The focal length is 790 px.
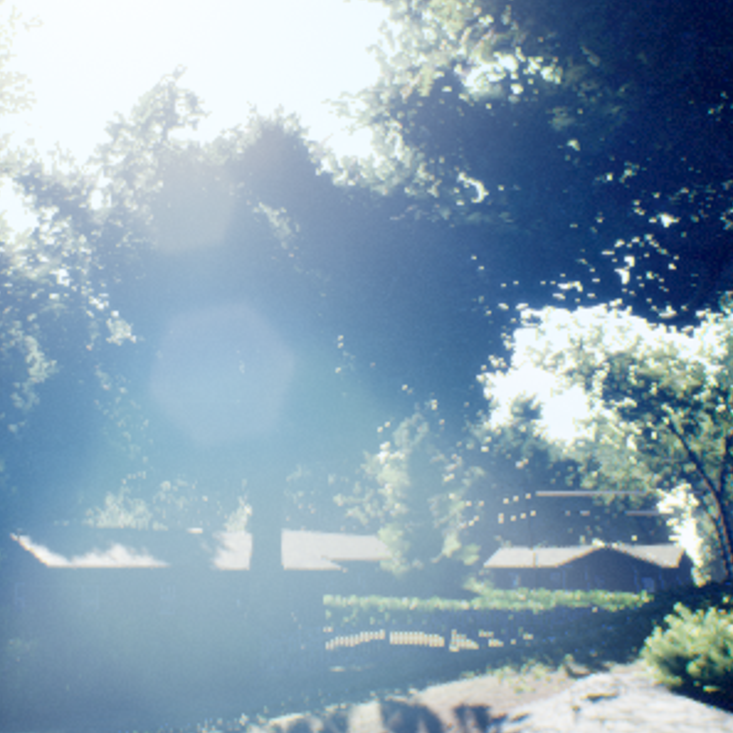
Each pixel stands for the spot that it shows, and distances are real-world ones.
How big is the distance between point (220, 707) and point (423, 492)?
52.3 m

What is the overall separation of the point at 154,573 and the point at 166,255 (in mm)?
18083

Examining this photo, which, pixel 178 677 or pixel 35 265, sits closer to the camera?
pixel 178 677

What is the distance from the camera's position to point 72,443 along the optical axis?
37.8 m

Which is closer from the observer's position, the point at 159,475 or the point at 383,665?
the point at 383,665

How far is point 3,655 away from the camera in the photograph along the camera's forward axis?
18.3 meters

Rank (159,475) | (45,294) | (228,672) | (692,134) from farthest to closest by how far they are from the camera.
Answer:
1. (159,475)
2. (45,294)
3. (228,672)
4. (692,134)

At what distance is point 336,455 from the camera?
4524 cm

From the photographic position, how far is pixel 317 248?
3556 centimetres

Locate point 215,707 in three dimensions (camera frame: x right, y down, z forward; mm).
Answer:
(-4218, 8913, 21772)

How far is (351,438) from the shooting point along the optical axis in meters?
45.8

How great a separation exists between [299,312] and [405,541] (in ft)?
123

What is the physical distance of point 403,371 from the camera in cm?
4141

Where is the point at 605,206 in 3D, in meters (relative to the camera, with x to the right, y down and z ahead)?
(7.05, -5.14, 26.08)

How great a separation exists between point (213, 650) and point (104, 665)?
4.97 metres

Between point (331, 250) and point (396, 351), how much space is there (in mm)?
10406

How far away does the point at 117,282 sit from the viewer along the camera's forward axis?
4093 cm

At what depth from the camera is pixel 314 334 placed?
39223 mm

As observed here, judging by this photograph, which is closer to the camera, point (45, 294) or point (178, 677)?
point (178, 677)

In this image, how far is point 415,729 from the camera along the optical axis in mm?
11806

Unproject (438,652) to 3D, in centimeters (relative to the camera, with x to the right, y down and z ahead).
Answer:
(199, 947, 2922)

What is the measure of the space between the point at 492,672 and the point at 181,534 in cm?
4003

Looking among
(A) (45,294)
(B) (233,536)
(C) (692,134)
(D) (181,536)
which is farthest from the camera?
(B) (233,536)
